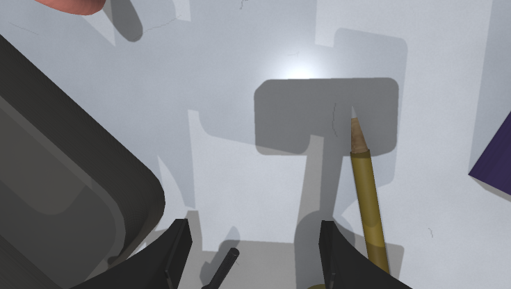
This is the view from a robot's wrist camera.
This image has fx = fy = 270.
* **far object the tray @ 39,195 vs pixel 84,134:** The tray @ 39,195
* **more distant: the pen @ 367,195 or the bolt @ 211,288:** The bolt
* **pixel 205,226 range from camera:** 15.5 centimeters
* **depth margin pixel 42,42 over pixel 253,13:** 2.3 centimeters
